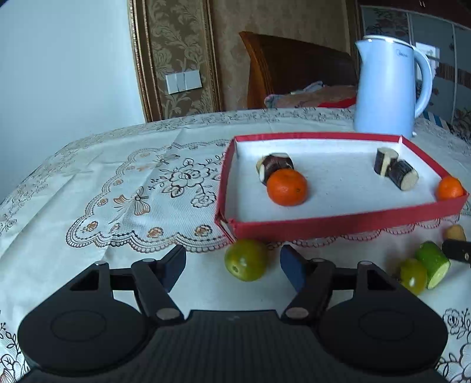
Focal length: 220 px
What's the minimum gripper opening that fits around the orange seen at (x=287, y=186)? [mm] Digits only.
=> 44
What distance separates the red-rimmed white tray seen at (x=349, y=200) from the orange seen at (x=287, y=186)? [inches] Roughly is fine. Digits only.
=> 3
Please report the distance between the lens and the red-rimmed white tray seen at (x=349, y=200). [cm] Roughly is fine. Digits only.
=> 23
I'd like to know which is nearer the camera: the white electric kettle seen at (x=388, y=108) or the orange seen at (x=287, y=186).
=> orange
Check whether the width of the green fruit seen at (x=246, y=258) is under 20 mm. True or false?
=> False
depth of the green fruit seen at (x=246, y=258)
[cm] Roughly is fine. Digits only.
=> 15
